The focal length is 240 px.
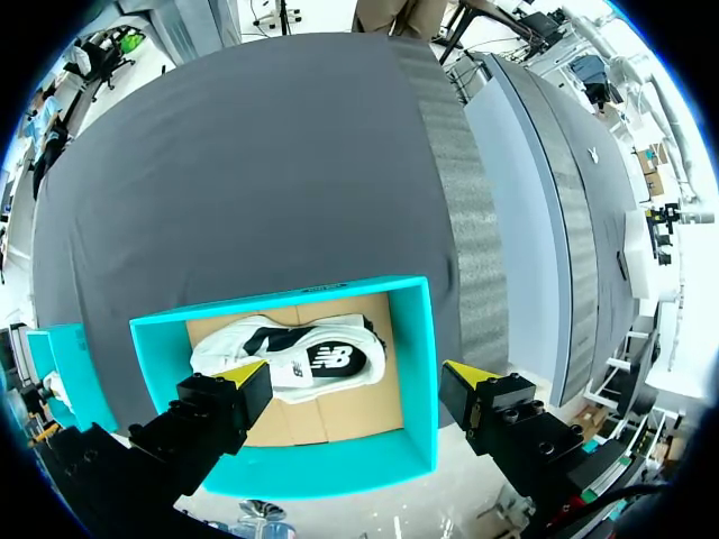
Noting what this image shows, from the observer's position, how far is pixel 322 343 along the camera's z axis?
12.26 inches

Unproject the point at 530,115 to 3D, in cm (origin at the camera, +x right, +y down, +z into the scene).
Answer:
(54.7, -50.7, 46.6)

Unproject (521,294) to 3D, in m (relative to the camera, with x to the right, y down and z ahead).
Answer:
(0.586, 0.069, 0.700)

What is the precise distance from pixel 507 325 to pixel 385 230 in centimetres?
33.0

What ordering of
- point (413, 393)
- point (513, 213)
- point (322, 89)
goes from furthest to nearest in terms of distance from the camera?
1. point (513, 213)
2. point (322, 89)
3. point (413, 393)

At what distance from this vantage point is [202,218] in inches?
13.14

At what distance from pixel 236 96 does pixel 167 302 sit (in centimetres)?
42.9

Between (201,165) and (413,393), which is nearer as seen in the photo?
(413,393)

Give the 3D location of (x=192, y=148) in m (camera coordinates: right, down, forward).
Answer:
(-0.318, -0.244, 0.327)

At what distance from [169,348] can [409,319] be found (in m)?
0.36

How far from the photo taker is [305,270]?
1.186 ft

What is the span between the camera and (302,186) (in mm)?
361

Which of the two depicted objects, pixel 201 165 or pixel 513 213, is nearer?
pixel 201 165

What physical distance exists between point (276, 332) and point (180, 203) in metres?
0.30

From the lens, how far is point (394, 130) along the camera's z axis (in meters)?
0.39

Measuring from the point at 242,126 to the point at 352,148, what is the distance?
21.8cm

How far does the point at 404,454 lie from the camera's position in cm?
30.3

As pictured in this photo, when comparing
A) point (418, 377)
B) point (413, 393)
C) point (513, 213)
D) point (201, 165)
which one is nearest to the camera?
point (418, 377)

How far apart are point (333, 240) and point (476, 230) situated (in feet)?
0.90

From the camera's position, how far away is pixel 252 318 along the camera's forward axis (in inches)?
12.98

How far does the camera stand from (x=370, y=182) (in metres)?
0.38

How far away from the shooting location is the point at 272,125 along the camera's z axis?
35.2 cm

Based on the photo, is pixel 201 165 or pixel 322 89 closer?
pixel 201 165
